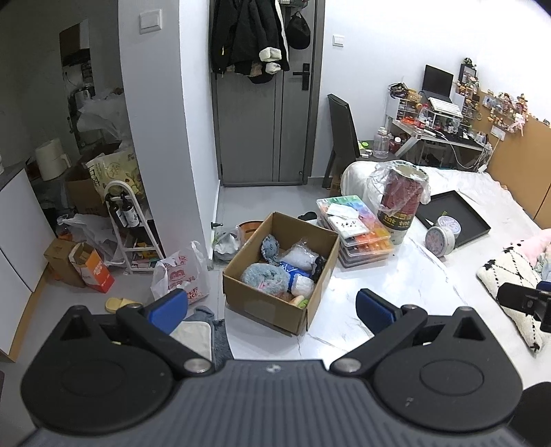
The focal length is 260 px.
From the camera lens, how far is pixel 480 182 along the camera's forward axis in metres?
1.52

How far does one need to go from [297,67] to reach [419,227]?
1.37m

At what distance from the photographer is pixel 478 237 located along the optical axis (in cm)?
103.3

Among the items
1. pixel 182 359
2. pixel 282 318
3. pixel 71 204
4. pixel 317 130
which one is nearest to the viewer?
pixel 182 359

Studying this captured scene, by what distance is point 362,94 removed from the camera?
5.702 ft

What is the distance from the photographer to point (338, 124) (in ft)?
5.59

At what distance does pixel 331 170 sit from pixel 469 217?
1230mm

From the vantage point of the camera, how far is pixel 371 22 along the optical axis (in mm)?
1342

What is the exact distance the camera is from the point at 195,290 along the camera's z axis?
117.9cm

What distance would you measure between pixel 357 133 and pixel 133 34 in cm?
181.6

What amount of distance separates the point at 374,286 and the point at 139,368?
55.3cm

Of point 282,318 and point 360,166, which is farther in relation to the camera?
point 360,166

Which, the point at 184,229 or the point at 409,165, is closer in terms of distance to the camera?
the point at 409,165

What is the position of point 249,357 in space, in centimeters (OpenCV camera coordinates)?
(-3.9, 22.2, 40.5)

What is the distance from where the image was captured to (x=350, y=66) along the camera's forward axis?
1587 mm

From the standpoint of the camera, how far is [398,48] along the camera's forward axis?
1.46 m

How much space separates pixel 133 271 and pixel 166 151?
0.82 meters

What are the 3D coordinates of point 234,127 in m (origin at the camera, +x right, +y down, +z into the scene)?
(-0.296, -0.793, 1.859)

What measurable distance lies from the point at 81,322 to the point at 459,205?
164.3cm

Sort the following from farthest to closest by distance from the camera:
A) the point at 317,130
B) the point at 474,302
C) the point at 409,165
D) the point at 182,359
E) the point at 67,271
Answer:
1. the point at 317,130
2. the point at 67,271
3. the point at 474,302
4. the point at 409,165
5. the point at 182,359

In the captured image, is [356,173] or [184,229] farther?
[356,173]

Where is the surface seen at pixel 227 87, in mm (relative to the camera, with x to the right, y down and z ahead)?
(-329, -1034, 1642)

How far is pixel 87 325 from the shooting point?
0.07 metres
